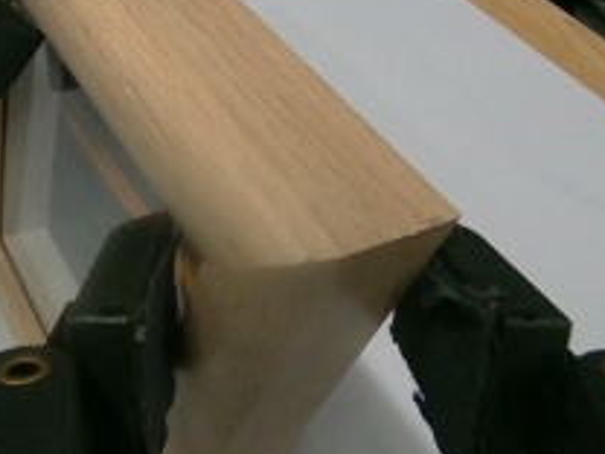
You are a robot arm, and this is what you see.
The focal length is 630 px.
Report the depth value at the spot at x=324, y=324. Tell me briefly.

Looks like 8.2 cm.

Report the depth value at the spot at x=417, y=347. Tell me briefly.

Looks like 9.1 cm.

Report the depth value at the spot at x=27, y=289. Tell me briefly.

Looks like 17.6 cm.

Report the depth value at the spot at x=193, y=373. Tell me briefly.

Looks like 9.0 cm.

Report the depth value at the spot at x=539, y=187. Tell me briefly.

Looks like 29.1 cm.

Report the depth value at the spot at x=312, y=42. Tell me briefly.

Looks like 32.3 cm.

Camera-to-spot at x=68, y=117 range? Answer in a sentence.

I'd estimate 12.3 cm.

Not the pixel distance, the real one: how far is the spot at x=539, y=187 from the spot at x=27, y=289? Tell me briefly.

Straight line: 21.8 cm.

